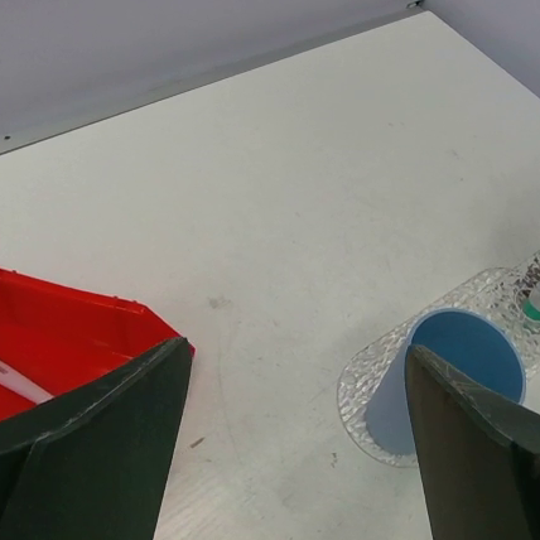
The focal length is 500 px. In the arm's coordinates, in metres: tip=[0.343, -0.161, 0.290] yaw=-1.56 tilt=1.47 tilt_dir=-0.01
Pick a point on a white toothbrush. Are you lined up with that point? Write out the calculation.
White toothbrush: pixel (11, 377)
Going straight down, the gripper lands at: (228, 512)
Gap right in the picture ≈ -0.173 m
Gap up in the picture ≈ 0.080 m
Picture right, in the arm's axes = (cos(yaw), sin(yaw)) = (cos(-1.56), sin(-1.56)) = (0.011, -1.000)
Picture up, in the arm's axes = (-sin(yaw), cos(yaw)) = (1.000, 0.011)
Move = gap right × picture right + gap up × picture up = -0.173 × (0.011, -1.000) + 0.080 × (1.000, 0.011) = (0.078, 0.174) m
Target = tip + move = (0.343, -0.161) + (0.078, 0.174) = (0.421, 0.013) m
Length of the move = √(0.078² + 0.174²) = 0.191 m
Lined up (within 0.02 m)? 0.191 ≥ 0.02, so no
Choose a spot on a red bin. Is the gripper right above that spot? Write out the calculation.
Red bin: pixel (37, 329)
Going straight down, the gripper lands at: (228, 512)
Gap right in the picture ≈ -0.171 m
Gap up in the picture ≈ 0.126 m
Picture right, in the arm's axes = (cos(yaw), sin(yaw)) = (cos(-1.56), sin(-1.56)) = (0.011, -1.000)
Picture up, in the arm's axes = (-sin(yaw), cos(yaw)) = (1.000, 0.011)
Move = gap right × picture right + gap up × picture up = -0.171 × (0.011, -1.000) + 0.126 × (1.000, 0.011) = (0.124, 0.172) m
Target = tip + move = (0.343, -0.161) + (0.124, 0.172) = (0.467, 0.011) m
Length of the move = √(0.124² + 0.172²) = 0.212 m
Lined up (within 0.02 m)? 0.212 ≥ 0.02, so no
